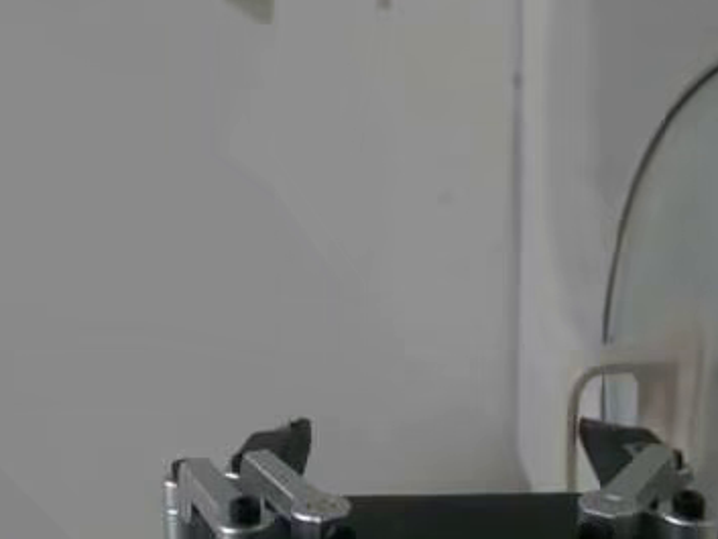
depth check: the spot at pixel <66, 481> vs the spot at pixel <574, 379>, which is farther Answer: spot at pixel <66, 481>
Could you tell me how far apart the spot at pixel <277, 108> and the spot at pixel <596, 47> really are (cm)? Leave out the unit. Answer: 32.5
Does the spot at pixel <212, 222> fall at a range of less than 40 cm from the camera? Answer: No.
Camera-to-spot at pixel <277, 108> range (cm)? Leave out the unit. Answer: 63.6
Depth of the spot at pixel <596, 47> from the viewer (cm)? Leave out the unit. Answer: 39.6
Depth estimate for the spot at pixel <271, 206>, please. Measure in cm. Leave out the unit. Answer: 65.3
